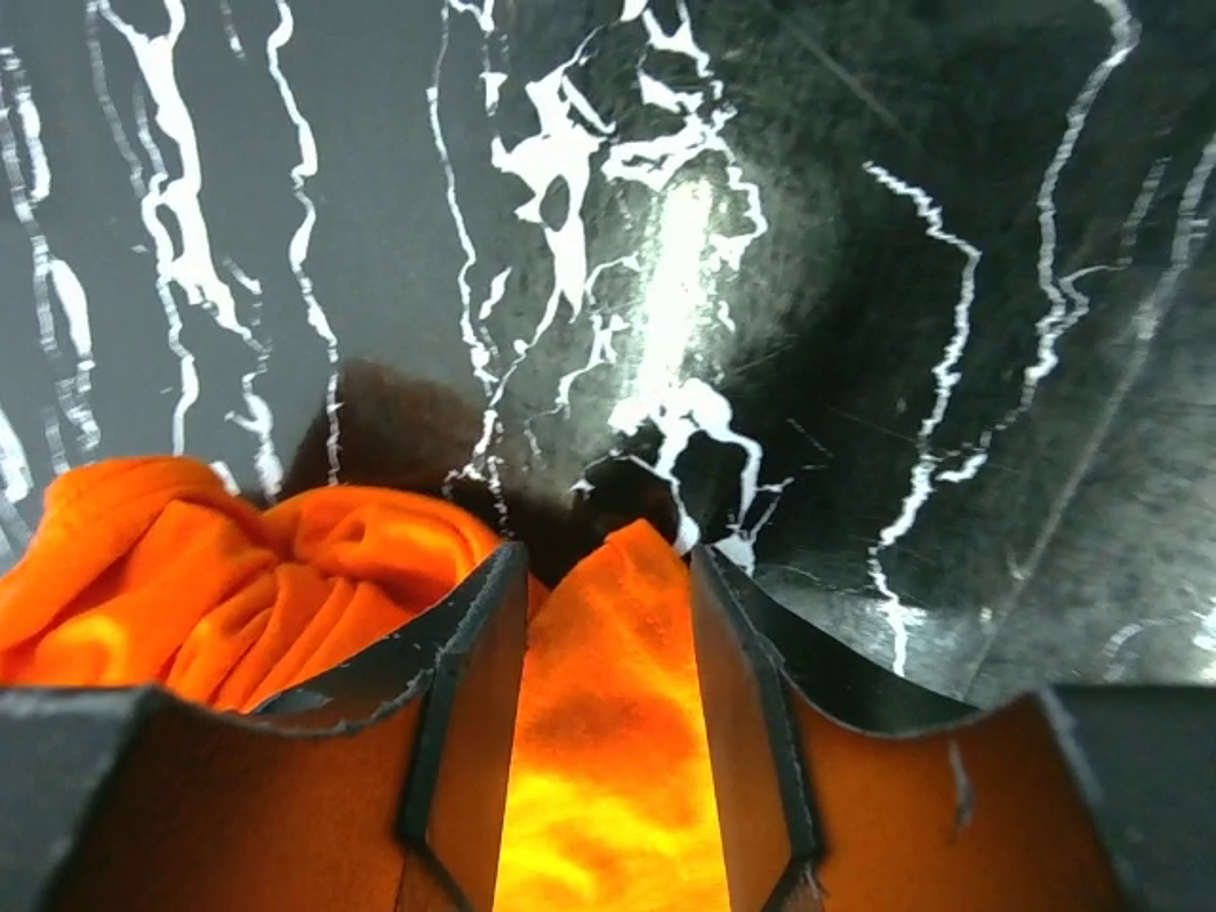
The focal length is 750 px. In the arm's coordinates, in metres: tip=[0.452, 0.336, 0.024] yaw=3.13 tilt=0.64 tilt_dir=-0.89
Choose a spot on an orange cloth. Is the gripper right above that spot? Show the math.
Orange cloth: at (154, 578)
Where the gripper would land: (610, 556)
Offset right in the image ~ -0.082 m
Offset up in the image ~ -0.003 m
Image right, in the arm's axes = (cos(yaw), sin(yaw)) = (cos(3.13), sin(3.13)) = (-1.000, 0.012)
Image up, in the arm's axes = (-sin(yaw), cos(yaw)) = (-0.012, -1.000)
Move = offset right * image right + offset up * image up = -0.082 * (-1.000, 0.012) + (-0.003) * (-0.012, -1.000) = (0.082, 0.002) m
Target = tip + move = (0.452, 0.336) + (0.082, 0.002) = (0.534, 0.338) m
Length of the move = sqrt(0.082**2 + 0.002**2) = 0.082 m
Lined up (within 0.02 m)? 0.082 >= 0.02, so no
